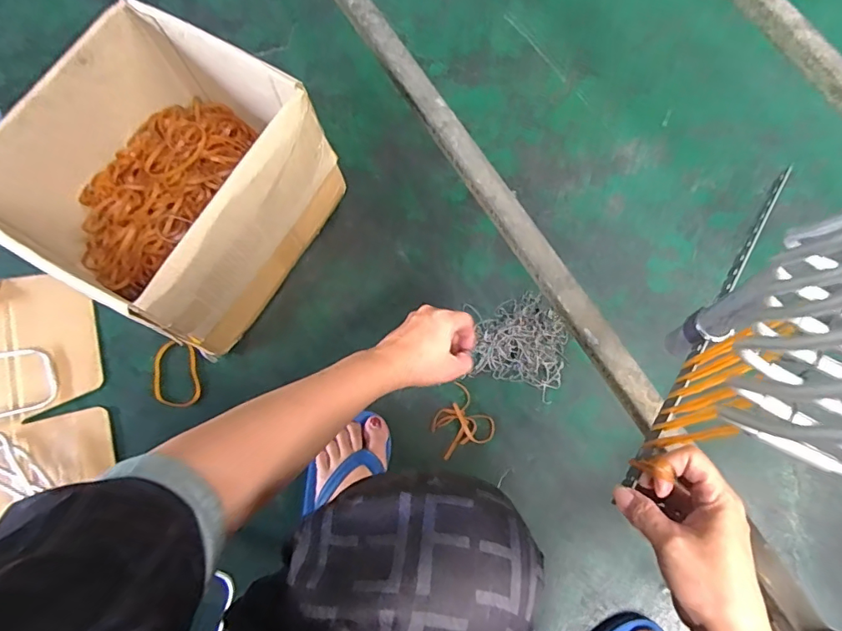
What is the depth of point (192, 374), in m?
0.663
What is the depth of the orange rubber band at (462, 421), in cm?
65.6
